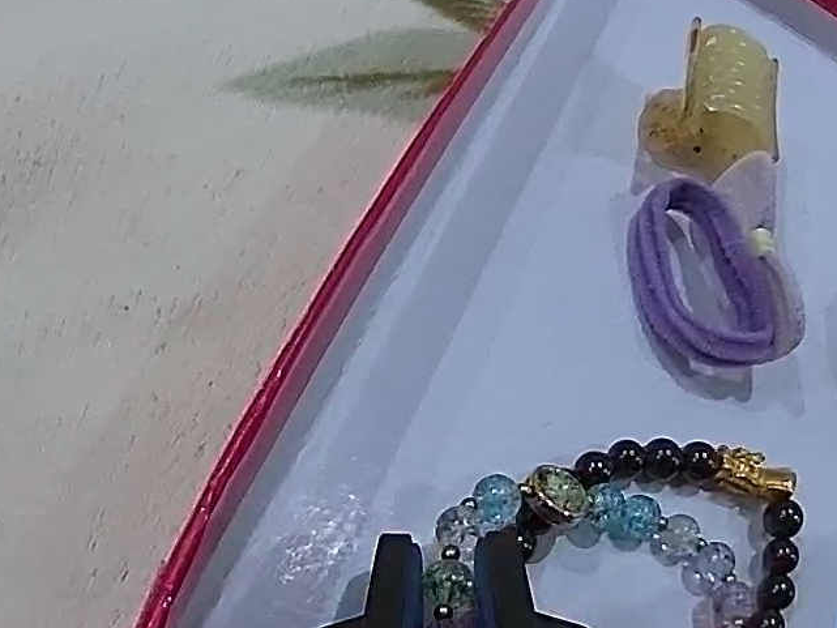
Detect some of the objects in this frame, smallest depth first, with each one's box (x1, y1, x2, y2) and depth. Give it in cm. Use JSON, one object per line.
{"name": "purple hair tie", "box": [628, 176, 783, 368], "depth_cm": 16.5}
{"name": "yellow hair clip", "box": [640, 18, 780, 184], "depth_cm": 17.9}

